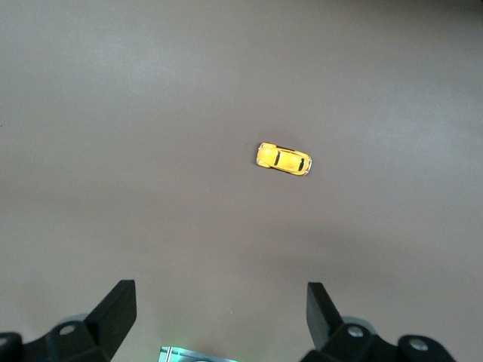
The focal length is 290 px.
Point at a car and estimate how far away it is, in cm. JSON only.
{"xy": [284, 158], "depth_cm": 57.1}
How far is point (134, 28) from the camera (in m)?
0.56
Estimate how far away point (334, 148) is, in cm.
60.0
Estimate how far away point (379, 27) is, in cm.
55.9
